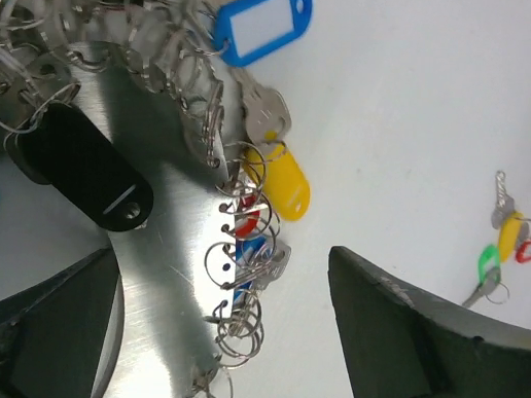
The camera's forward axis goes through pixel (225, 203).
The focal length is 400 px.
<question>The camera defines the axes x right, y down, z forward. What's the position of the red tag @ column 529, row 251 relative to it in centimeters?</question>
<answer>(27.7, 4.3, 36.2)</answer>
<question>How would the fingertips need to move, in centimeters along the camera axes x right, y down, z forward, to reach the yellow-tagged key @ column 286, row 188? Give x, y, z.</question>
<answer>(3.0, -2.6, 3.1)</answer>
